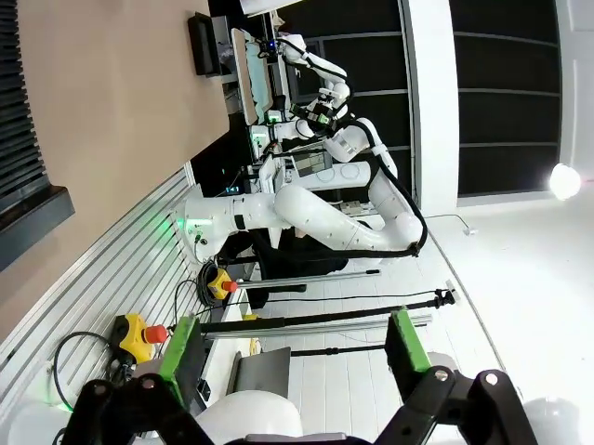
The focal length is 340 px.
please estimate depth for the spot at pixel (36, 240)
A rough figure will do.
24 centimetres
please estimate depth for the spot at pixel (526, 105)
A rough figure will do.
448 centimetres
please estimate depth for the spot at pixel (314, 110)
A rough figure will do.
104 centimetres
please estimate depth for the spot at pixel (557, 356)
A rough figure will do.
232 centimetres
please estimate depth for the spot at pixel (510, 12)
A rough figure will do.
382 centimetres
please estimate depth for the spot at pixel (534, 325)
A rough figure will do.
273 centimetres
